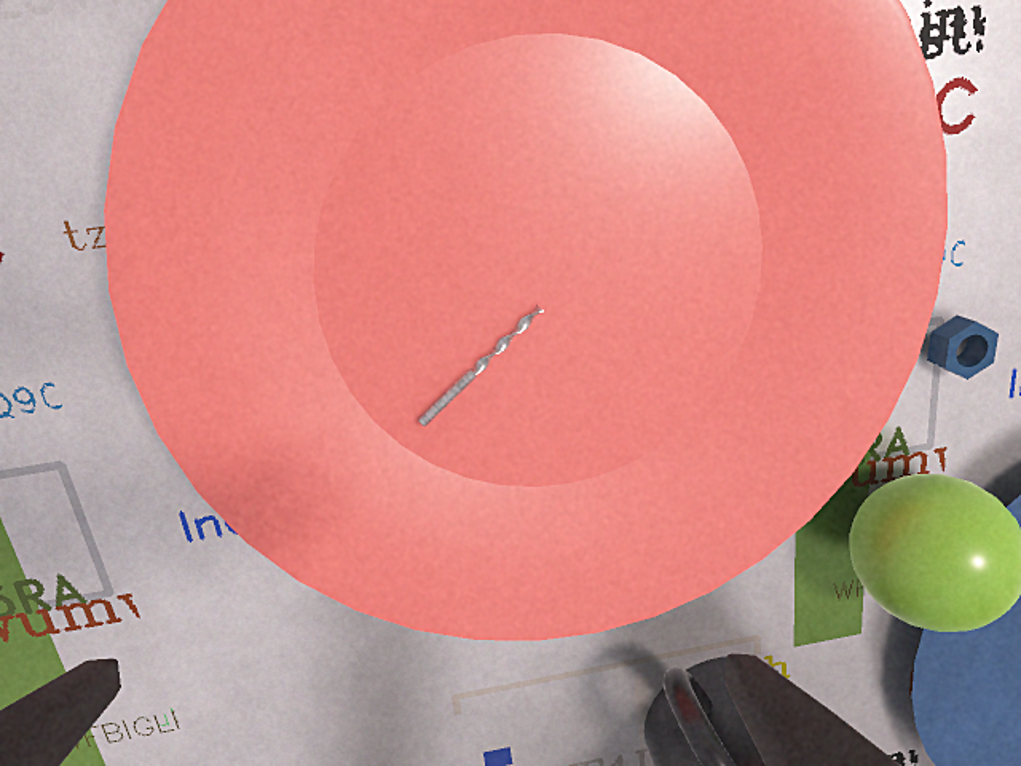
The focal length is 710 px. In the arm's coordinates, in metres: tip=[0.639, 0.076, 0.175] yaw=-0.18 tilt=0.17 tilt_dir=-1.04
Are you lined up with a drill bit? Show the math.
Drill bit: pixel (476, 369)
Spot straight below the gripper: (418, 353)
Offset right in the picture ≈ 0.019 m
Offset up in the picture ≈ -0.006 m
Picture right, in the arm's axes = (cos(yaw), sin(yaw)) = (cos(-0.18), sin(-0.18)) = (0.984, -0.179)
Picture up, in the arm's axes = (-sin(yaw), cos(yaw)) = (0.179, 0.984)
Move = offset right · picture right + offset up · picture up = 0.019 · (0.984, -0.179) + (-0.006) · (0.179, 0.984) = (0.018, -0.009) m
New position = tip + move = (0.639, 0.076) + (0.018, -0.009) = (0.657, 0.067) m
Length of the move = √(0.018² + (-0.009)²) = 0.02012 m
Lined up (within 0.02 m)? 0.02012 ≥ 0.02, so no
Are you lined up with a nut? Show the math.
Nut: pixel (973, 348)
Spot straight below the gripper: (418, 353)
Offset right in the picture ≈ 0.206 m
Offset up in the picture ≈ -0.005 m
Picture right, in the arm's axes = (cos(yaw), sin(yaw)) = (cos(-0.18), sin(-0.18)) = (0.984, -0.179)
Picture up, in the arm's axes = (-sin(yaw), cos(yaw)) = (0.179, 0.984)
Move = offset right · picture right + offset up · picture up = 0.206 · (0.984, -0.179) + (-0.005) · (0.179, 0.984) = (0.202, -0.042) m
New position = tip + move = (0.639, 0.076) + (0.202, -0.042) = (0.841, 0.034) m
Length of the move = √(0.202² + (-0.042)²) = 0.206 m
Lined up (within 0.02 m)? 0.206 ≥ 0.02, so no
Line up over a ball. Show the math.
Ball: pixel (937, 552)
Spot straight below the gripper: (418, 353)
Offset right in the picture ≈ 0.170 m
Offset up in the picture ≈ -0.063 m
Picture right, in the arm's axes = (cos(yaw), sin(yaw)) = (cos(-0.18), sin(-0.18)) = (0.984, -0.179)
Picture up, in the arm's axes = (-sin(yaw), cos(yaw)) = (0.179, 0.984)
Move = offset right · picture right + offset up · picture up = 0.170 · (0.984, -0.179) + (-0.063) · (0.179, 0.984) = (0.156, -0.092) m
New position = tip + move = (0.639, 0.076) + (0.156, -0.092) = (0.795, -0.016) m
Length of the move = √(0.156² + (-0.092)²) = 0.181 m
Already lined up (within 0.02 m)? 0.181 ≥ 0.02, so no
